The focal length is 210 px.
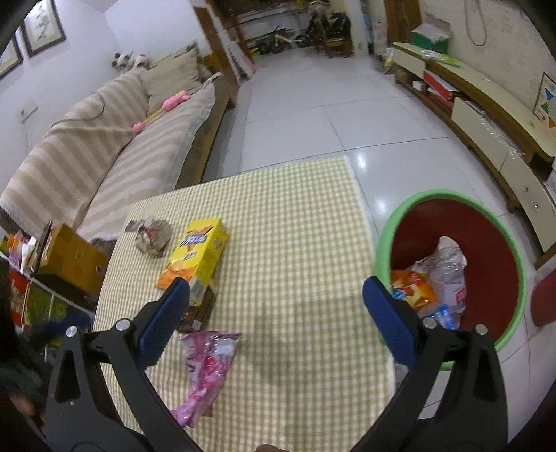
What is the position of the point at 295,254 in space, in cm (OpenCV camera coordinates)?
(2.5, 4.9, 28.7)

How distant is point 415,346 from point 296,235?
249 mm

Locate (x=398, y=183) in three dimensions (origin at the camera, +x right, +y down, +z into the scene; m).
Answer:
(0.544, -0.153, 0.834)

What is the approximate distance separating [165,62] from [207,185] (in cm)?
161.7

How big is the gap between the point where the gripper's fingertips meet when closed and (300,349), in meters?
0.142

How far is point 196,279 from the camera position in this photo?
0.238 metres

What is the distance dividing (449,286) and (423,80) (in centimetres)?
156.4

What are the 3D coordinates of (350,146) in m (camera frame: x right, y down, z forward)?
(0.395, -0.385, 1.053)

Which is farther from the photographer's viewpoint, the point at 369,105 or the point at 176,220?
the point at 369,105

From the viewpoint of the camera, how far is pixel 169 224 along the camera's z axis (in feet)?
1.289

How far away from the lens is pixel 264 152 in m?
1.209

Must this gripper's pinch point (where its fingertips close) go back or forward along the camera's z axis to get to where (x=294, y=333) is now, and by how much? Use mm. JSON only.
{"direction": "forward", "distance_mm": 95}

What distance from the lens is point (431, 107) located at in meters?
1.056

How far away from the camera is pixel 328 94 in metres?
1.512

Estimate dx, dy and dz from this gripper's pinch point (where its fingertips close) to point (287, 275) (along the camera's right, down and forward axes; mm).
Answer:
(14, 38, 142)

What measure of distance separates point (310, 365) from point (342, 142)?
1.112m

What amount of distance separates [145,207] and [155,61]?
189.6 cm

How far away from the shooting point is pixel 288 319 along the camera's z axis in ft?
0.777

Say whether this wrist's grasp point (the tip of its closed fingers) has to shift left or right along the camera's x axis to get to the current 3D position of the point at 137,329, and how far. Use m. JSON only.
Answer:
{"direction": "left", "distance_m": 0.058}

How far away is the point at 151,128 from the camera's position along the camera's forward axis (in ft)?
3.537

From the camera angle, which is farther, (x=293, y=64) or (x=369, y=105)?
(x=293, y=64)

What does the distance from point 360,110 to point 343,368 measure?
1.490m

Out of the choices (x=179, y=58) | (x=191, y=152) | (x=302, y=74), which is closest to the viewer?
(x=191, y=152)

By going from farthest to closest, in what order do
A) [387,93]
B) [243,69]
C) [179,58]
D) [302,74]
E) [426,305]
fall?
[243,69] → [302,74] → [387,93] → [179,58] → [426,305]

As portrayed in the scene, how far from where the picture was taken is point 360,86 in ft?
4.903

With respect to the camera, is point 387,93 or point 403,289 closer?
point 403,289

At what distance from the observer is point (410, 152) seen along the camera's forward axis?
0.921 metres
